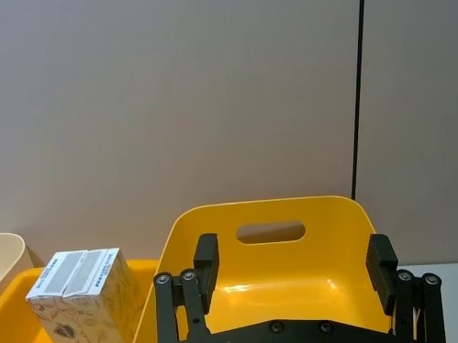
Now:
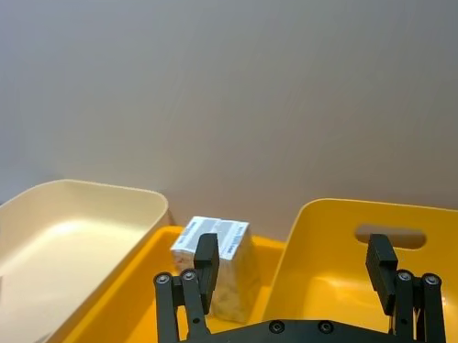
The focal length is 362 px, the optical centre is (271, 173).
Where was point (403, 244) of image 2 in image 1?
[284, 237]
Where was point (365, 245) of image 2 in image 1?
[250, 246]
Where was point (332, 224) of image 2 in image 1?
[213, 231]
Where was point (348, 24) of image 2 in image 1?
[188, 24]
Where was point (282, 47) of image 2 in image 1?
[123, 53]
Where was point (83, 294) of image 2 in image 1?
out of view
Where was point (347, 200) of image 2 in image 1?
[223, 204]
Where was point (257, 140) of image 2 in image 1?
[117, 157]
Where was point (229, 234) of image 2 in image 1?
[96, 265]
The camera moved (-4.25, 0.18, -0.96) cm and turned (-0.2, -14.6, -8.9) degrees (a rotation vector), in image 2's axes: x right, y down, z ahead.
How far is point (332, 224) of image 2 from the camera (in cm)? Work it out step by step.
Match in image 1: (213, 231)
Lens distortion: small
Without the rotation = (213, 231) rotated by (0.2, 14.6, 8.9) degrees = (297, 227)
Parallax in x = 297 - 332 = -35 px
Pixels from centre = 297 - 271 = 26 px
Depth = (focal length * move right - pixels from centre * move ahead) / parallax = (362 * (-4.25) - 26 * (-0.96)) / (-35) = (-1538.5 - (-24.96)) / (-35) = -1513.54 / (-35) = 43.2 cm
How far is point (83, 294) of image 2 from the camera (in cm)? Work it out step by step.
Match in image 1: out of view, so can't triangulate
Estimated depth ~ 46.2 cm
